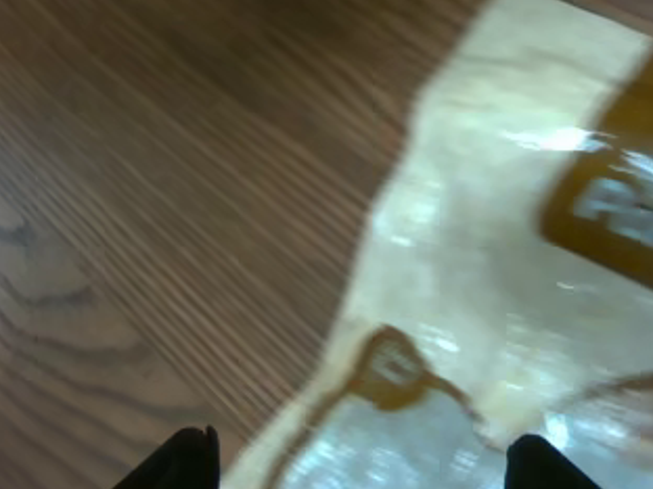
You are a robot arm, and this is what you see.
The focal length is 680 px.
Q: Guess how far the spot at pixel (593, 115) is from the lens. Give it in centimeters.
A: 18 cm
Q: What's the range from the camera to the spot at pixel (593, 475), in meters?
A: 0.17 m
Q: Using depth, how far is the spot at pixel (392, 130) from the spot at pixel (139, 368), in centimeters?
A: 11 cm
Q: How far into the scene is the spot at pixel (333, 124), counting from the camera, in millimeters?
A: 208 mm
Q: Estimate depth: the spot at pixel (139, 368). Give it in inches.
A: 9 in
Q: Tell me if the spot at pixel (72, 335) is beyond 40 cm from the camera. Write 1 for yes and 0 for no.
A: 0
